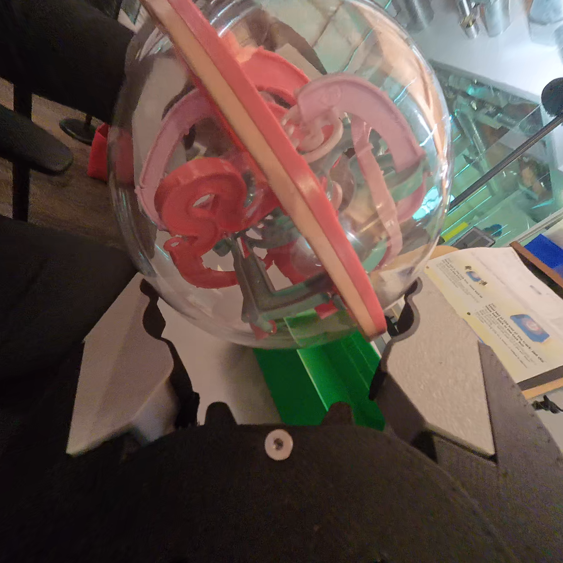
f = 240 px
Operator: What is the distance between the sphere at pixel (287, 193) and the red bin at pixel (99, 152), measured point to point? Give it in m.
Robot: Around 1.691 m, point to point.
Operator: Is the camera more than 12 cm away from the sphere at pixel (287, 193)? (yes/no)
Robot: no
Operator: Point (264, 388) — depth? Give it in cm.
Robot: 37.7 cm or so.
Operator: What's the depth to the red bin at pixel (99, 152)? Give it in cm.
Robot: About 126.6 cm.
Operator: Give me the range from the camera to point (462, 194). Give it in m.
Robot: About 1.707 m from the camera.
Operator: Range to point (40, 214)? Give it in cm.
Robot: The camera is 105.1 cm from point (40, 214).
